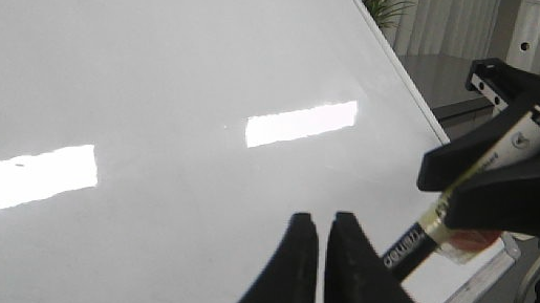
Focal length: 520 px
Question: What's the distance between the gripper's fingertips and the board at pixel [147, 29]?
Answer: 13.2 in.

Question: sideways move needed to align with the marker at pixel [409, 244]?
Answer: 1.5 in to the right.

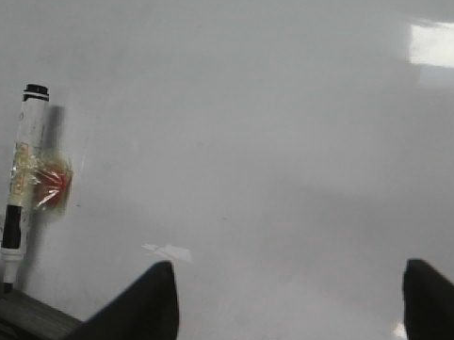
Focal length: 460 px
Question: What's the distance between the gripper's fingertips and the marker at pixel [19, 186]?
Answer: 11.1 in.

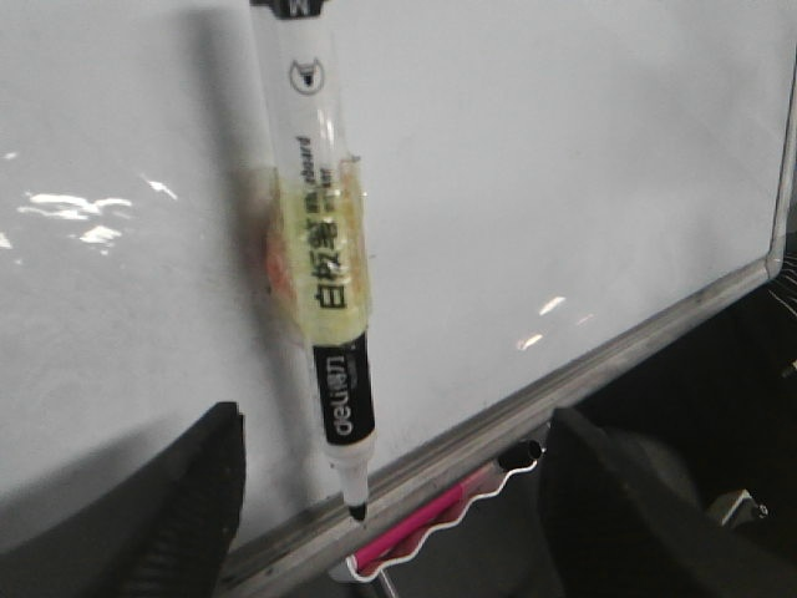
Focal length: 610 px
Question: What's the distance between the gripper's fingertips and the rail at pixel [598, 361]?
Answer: 7.4 in.

